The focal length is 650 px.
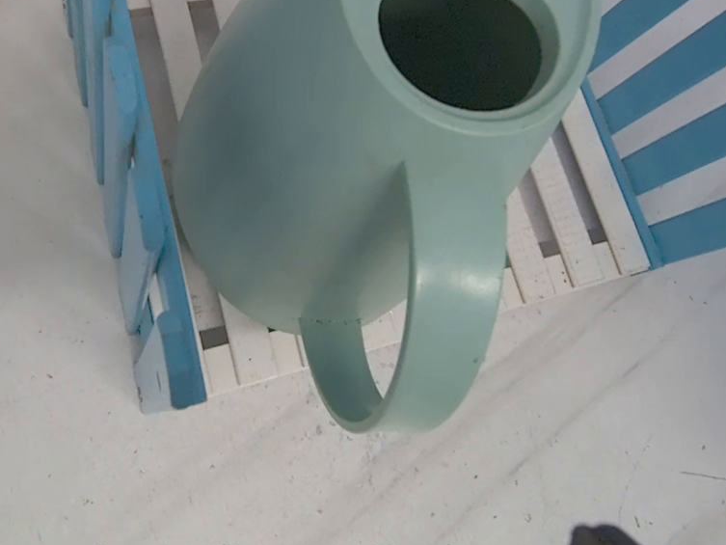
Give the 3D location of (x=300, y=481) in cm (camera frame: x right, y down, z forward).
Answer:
(-3.3, 9.1, 32.2)

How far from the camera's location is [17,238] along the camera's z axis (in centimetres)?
28.3

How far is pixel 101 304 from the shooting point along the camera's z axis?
0.295 meters

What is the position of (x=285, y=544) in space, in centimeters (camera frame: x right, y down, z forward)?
(-3.9, 11.5, 31.5)

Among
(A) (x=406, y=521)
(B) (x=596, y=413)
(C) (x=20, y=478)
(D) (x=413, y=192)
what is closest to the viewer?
(D) (x=413, y=192)

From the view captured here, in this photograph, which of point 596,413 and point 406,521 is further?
point 596,413

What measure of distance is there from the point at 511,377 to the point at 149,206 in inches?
10.19

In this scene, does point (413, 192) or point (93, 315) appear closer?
point (413, 192)

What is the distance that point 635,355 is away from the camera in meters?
0.410

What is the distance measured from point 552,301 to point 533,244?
3.4 centimetres

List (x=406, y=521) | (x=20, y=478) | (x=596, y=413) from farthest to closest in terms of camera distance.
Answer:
(x=596, y=413) → (x=406, y=521) → (x=20, y=478)

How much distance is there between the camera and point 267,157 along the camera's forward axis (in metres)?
0.201

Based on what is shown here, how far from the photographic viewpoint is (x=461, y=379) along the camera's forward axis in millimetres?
197

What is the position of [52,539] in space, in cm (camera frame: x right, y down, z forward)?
(-13.5, 10.9, 27.4)

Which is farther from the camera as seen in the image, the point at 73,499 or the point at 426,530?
the point at 426,530

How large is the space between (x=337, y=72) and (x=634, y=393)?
11.79 inches

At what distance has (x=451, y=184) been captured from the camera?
17.9 cm

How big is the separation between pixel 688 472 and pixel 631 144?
175 millimetres

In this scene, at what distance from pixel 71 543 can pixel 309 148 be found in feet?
0.667

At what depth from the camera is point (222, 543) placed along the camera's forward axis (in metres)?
0.303

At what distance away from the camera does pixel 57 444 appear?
0.279 meters

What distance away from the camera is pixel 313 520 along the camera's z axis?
32.2 centimetres

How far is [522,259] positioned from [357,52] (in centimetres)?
23.7
